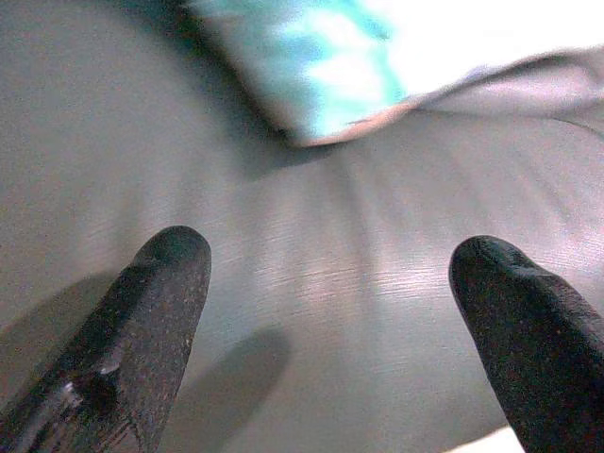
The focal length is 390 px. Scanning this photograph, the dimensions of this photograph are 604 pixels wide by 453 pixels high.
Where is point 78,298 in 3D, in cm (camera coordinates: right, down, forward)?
(-6.9, 2.2, 11.1)

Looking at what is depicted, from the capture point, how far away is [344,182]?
169mm

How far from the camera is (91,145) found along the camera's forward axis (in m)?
0.131

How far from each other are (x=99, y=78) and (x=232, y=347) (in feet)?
0.388

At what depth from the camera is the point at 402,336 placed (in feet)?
0.494

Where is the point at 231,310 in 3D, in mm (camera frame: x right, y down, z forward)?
(-26, 30, 128)

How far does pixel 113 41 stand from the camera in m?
0.165

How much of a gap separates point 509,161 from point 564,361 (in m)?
0.193

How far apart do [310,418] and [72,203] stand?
0.112 metres

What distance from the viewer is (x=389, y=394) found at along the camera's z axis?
149mm

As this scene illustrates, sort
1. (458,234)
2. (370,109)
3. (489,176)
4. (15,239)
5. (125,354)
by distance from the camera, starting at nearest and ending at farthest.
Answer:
(125,354) < (15,239) < (370,109) < (458,234) < (489,176)

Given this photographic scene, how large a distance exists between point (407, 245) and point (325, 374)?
2.53 inches

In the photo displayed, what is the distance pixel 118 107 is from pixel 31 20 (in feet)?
0.232

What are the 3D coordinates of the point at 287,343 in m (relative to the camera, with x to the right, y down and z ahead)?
(-0.008, 0.042, 0.134)

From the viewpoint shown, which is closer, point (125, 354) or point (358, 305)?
point (125, 354)

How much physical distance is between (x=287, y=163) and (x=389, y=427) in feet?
0.384

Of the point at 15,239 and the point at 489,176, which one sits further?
the point at 489,176

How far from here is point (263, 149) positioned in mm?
156

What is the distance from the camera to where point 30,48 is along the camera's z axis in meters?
0.152

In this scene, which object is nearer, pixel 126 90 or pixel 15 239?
pixel 15 239

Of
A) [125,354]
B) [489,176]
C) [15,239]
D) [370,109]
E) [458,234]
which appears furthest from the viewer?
[489,176]

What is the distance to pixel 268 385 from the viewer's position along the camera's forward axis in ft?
0.428

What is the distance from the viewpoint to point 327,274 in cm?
14.6
